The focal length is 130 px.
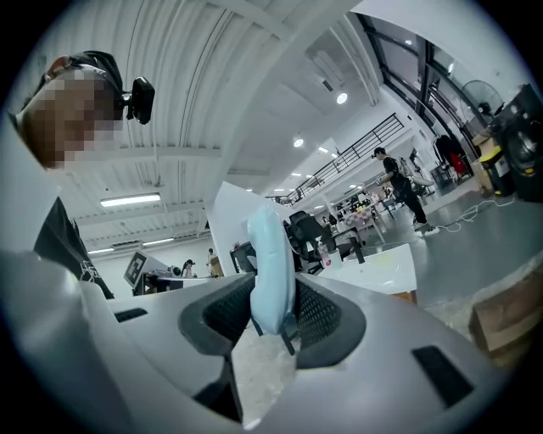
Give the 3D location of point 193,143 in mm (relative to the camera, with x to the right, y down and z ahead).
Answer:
(-1279, -1133, 1717)

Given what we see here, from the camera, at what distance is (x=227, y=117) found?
1541mm

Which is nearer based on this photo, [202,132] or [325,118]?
[202,132]

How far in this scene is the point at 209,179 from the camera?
2.579 m

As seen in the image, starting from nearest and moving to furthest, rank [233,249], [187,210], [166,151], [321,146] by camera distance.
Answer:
[166,151], [233,249], [187,210], [321,146]

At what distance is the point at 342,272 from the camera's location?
0.750m

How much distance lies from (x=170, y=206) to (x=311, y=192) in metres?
7.030

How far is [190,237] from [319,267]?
5.340 meters

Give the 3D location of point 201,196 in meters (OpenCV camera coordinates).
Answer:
(-1.957, -0.483, 3.209)

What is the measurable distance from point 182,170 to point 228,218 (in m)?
1.900

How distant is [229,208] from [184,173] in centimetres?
189.5

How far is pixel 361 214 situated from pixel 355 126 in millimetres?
5805

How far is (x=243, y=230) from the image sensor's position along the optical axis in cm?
394.7

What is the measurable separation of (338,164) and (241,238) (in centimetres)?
622.4

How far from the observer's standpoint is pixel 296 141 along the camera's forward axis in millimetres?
6002

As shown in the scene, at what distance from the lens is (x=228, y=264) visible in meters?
2.887

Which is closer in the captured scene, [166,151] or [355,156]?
[166,151]

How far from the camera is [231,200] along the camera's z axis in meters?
4.220

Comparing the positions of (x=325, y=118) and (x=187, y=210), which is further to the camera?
(x=325, y=118)

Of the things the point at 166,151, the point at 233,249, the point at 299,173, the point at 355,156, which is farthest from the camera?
the point at 299,173

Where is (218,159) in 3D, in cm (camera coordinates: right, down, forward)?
(-98.1, -97.0, 209.0)

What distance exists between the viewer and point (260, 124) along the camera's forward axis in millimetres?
5077

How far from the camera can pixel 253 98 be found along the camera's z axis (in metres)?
1.210
